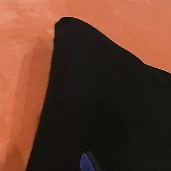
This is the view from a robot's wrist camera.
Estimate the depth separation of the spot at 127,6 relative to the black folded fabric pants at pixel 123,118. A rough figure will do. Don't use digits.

eleven inches

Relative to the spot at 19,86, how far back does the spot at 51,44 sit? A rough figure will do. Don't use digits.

three inches

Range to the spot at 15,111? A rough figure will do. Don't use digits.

eight inches

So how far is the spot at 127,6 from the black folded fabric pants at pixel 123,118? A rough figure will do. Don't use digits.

fifteen inches

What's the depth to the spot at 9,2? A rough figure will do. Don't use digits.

fourteen inches

